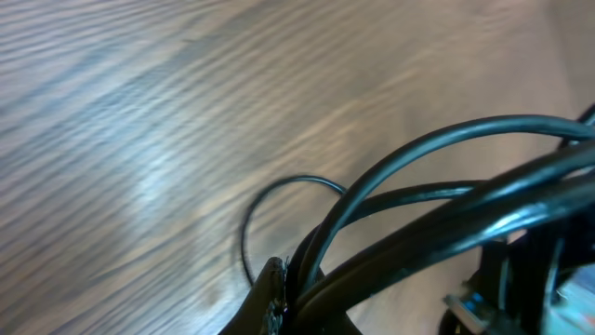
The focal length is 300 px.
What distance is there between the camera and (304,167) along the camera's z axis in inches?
10.50

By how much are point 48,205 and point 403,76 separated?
34.2 centimetres

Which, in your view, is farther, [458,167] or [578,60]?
[578,60]

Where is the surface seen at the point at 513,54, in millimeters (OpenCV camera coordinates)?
(365, -193, 507)

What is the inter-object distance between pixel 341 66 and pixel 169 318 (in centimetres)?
25.8

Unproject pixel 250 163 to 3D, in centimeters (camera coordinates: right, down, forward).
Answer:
(-3.8, -0.4, 24.0)

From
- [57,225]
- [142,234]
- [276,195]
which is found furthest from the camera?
[276,195]

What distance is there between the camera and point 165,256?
0.202 meters

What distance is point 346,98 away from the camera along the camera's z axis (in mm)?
299

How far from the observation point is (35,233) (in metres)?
0.168

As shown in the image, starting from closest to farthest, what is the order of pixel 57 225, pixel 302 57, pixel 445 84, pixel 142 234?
pixel 57 225
pixel 142 234
pixel 302 57
pixel 445 84

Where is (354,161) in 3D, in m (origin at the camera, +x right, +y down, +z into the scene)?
(0.056, -0.006, 0.299)

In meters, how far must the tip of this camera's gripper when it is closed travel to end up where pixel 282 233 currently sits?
0.157

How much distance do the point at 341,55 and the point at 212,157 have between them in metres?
0.167

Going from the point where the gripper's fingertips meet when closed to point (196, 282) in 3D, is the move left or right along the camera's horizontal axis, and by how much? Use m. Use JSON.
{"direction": "left", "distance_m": 0.071}

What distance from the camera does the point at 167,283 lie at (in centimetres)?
20.2

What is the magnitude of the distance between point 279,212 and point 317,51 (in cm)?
15.3

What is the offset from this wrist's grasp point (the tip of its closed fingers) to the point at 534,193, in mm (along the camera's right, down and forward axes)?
(51, -28, -32)

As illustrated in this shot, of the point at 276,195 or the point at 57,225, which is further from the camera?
the point at 276,195

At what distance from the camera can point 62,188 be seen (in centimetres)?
17.6

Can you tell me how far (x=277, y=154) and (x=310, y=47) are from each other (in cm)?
10.8

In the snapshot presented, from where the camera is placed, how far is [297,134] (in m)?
0.265

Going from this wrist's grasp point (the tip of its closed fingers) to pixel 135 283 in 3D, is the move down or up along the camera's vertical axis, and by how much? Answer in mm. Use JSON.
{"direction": "down", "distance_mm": 40}

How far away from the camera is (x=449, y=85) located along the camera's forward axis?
0.397 metres

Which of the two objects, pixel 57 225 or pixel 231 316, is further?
pixel 231 316

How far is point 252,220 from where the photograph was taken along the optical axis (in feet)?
0.779

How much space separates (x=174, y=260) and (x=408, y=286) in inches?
9.78
